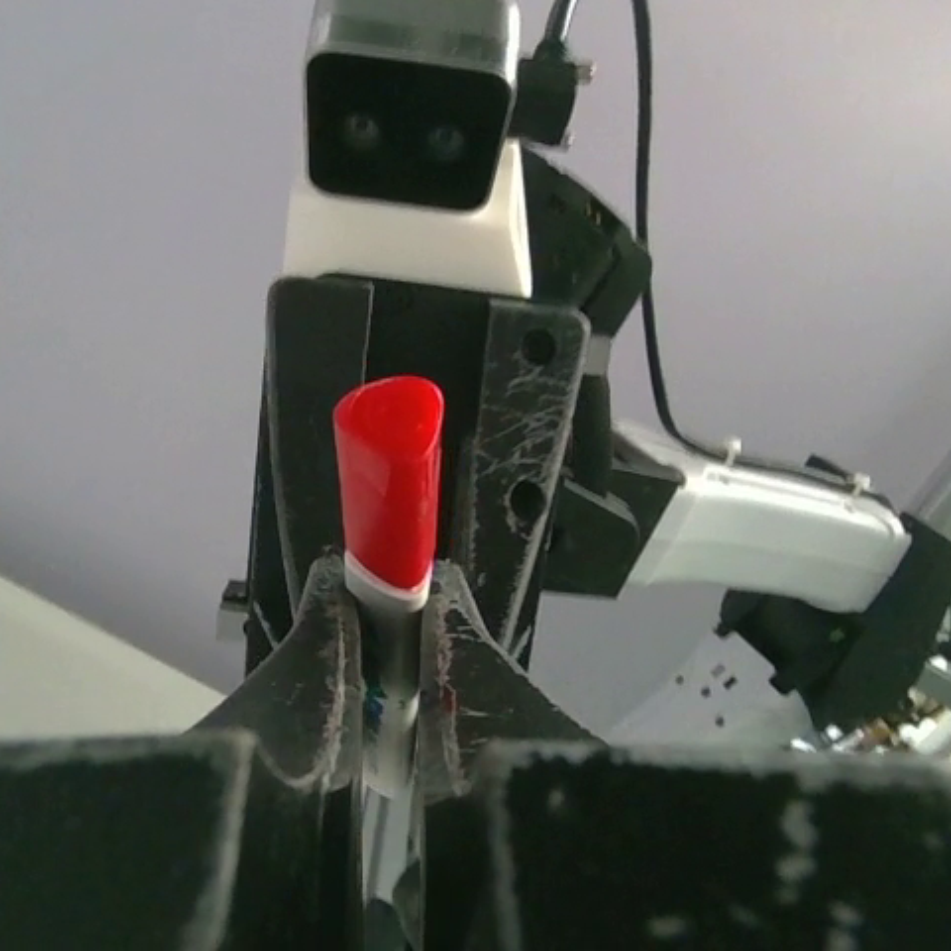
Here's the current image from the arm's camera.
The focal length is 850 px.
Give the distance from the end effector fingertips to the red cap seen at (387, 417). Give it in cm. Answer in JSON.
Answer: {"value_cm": 6}
